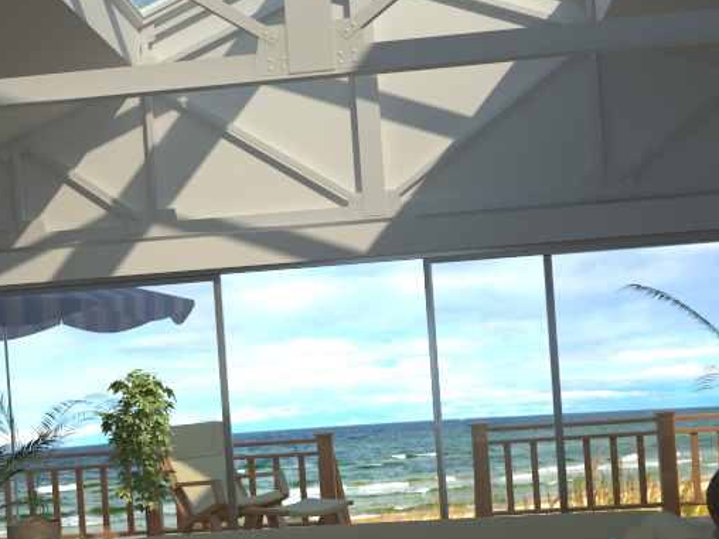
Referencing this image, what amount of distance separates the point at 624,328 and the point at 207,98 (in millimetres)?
2947

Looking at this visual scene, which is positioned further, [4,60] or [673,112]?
[673,112]

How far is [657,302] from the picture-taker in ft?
25.2

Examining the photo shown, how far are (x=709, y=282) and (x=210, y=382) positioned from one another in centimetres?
311

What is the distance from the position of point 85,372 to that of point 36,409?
0.40m

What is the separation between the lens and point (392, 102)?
788 cm

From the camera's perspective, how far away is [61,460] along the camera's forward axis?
788cm

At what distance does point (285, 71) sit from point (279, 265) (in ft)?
13.1

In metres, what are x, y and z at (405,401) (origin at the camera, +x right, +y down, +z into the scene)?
(0.52, 1.50, 14.29)

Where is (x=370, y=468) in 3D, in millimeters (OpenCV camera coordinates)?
(122, 2281, 14248)

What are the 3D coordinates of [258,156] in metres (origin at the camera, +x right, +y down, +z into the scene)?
(-0.64, -0.70, 7.91)

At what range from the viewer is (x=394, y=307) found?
1437 cm

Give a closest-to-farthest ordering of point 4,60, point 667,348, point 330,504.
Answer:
point 4,60 → point 667,348 → point 330,504

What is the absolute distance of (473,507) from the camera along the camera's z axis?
7651 millimetres

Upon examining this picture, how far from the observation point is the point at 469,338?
7.73 metres

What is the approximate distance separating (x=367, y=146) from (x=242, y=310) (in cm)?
673

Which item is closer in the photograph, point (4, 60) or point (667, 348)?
point (4, 60)

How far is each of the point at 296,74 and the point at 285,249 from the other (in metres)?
3.94

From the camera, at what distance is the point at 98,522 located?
7836 millimetres

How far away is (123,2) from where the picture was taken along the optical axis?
7.42 metres

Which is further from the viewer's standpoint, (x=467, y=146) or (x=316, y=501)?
(x=316, y=501)

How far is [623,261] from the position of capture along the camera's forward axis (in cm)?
770

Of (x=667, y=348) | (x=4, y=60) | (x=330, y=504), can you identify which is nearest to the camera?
(x=4, y=60)
